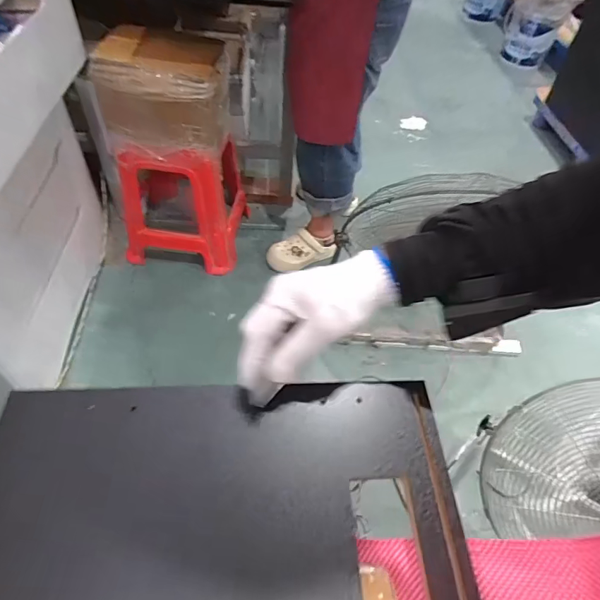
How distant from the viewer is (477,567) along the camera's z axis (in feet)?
1.04

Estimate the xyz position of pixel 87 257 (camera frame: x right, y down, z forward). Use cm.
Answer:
(-64.6, -13.0, 132.5)

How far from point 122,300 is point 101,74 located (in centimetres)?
60.4

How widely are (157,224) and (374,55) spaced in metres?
0.91

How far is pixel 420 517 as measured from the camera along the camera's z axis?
343 mm

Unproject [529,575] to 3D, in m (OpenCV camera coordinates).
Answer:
(0.159, 0.191, 0.302)

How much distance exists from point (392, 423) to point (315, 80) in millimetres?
1193

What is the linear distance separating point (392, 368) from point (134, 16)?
4.030 feet

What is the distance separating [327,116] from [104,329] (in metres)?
1.00

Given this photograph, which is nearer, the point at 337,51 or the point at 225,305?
the point at 337,51

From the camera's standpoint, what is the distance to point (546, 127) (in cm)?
212.6

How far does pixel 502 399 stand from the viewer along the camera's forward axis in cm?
117.2

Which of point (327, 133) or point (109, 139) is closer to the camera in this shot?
point (109, 139)

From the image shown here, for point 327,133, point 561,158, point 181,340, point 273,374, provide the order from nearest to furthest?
point 273,374 < point 181,340 < point 327,133 < point 561,158

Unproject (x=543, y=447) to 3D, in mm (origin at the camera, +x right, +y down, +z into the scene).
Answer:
(512, 311, 915)

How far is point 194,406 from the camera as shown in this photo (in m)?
0.38

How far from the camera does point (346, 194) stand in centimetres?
131.2

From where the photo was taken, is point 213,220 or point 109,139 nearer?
point 109,139

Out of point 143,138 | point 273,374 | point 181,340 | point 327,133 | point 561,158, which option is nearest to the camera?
point 273,374

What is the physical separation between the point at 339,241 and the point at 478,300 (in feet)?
2.84

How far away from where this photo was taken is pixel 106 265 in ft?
4.47

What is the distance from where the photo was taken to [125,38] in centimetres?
102.9

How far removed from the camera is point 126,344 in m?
1.21
